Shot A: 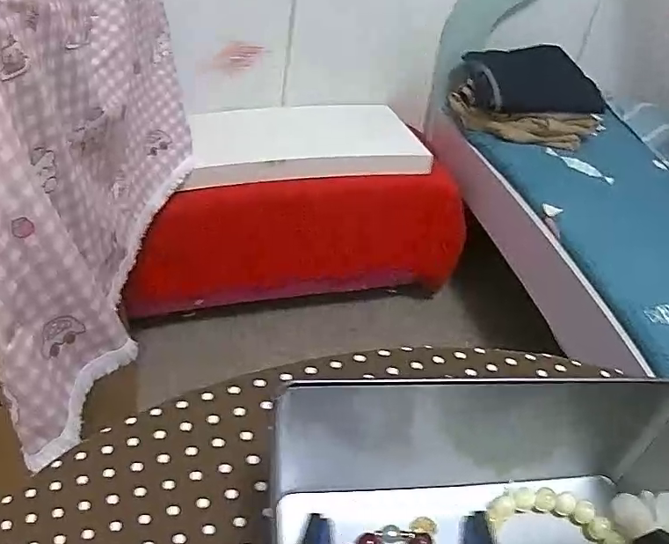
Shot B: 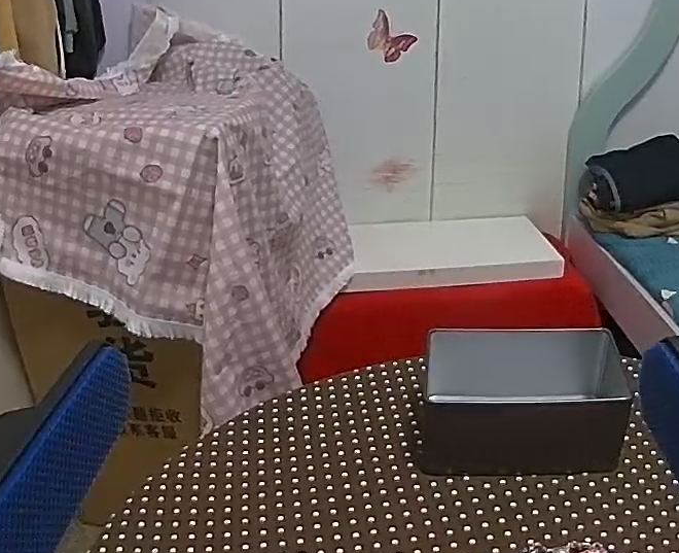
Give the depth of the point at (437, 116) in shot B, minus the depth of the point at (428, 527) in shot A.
1.441 meters
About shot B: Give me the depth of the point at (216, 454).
Approximately 0.469 meters
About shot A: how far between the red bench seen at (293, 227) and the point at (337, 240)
Approximately 0.107 meters
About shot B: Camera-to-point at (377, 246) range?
Approximately 1.598 meters
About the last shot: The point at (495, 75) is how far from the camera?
Approximately 1.570 meters
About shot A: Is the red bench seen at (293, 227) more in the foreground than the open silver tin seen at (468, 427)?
No
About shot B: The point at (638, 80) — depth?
Approximately 1.540 meters
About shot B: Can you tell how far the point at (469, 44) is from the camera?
Approximately 1.536 meters
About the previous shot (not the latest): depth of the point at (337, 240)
Approximately 1.186 meters
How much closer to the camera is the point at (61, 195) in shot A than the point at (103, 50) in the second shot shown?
0.838 meters
